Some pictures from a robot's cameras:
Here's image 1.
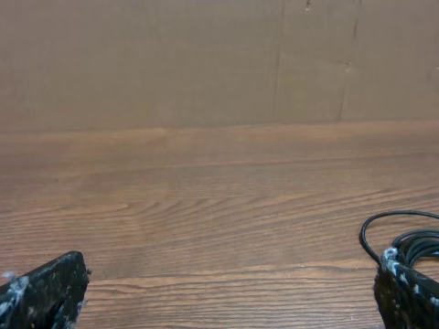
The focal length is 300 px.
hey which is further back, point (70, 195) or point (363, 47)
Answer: point (363, 47)
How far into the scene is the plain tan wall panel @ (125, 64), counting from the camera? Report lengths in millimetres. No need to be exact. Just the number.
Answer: 558
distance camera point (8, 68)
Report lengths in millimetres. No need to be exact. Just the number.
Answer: 554
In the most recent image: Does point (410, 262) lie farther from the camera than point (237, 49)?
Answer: No.
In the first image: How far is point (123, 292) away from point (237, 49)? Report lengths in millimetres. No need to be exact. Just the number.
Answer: 448
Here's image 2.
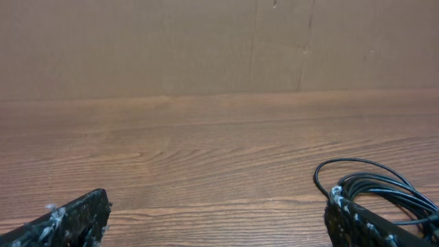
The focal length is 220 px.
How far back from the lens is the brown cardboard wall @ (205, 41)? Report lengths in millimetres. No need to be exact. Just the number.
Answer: 556
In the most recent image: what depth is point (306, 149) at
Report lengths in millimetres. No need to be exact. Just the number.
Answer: 403
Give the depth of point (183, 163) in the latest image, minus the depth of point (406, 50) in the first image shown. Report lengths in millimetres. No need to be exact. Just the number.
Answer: -194
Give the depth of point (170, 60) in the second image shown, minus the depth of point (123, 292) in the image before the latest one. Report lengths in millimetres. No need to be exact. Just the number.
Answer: 288
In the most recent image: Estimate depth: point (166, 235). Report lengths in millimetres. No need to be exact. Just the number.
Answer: 260
